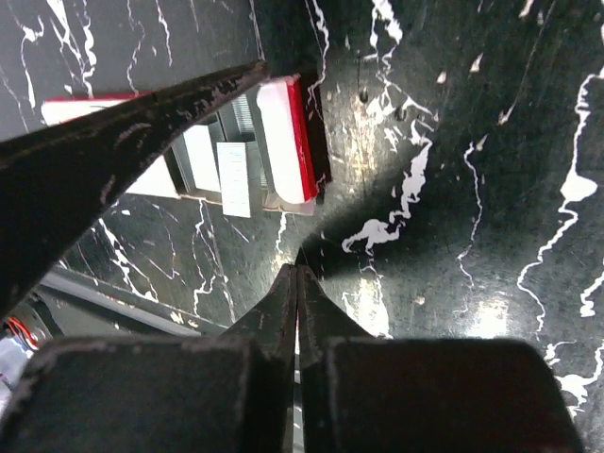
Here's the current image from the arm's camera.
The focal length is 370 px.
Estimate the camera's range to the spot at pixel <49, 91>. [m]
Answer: roughly 0.172 m
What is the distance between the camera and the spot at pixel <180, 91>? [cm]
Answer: roughly 6.6 cm
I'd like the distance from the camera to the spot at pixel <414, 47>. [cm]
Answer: roughly 9.2 cm
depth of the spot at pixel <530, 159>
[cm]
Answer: roughly 9.3 cm
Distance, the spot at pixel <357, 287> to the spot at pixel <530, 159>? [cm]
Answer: roughly 7.4 cm
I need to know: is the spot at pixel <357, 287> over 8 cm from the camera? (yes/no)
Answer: yes
